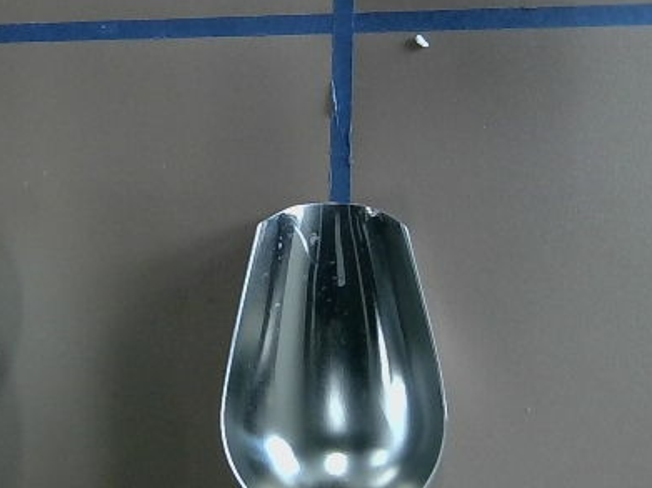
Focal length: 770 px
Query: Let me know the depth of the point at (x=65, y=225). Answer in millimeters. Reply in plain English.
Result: The depth is 388 mm.
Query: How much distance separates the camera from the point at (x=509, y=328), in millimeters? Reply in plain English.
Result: It's about 375 mm away.
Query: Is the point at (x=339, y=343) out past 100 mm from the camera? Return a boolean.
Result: True
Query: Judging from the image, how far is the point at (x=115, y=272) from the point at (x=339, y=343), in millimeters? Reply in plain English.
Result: Around 122 mm, point to point.
